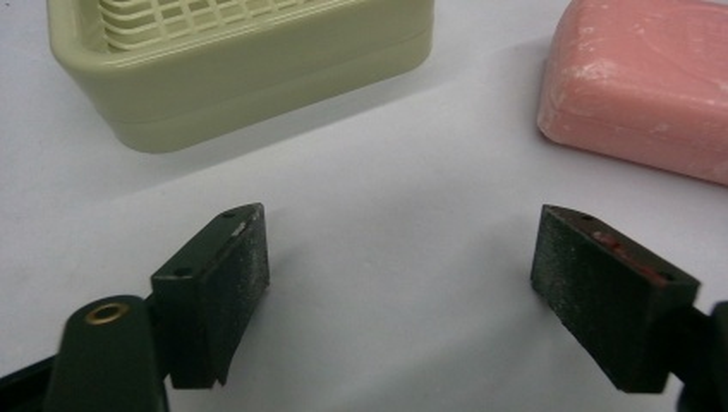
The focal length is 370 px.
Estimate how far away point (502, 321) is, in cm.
9.7
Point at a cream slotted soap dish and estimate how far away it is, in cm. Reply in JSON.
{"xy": [188, 67], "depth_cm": 10.4}
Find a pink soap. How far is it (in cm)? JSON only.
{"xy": [636, 91], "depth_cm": 10.1}
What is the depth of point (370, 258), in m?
0.11
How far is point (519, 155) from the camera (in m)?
0.12
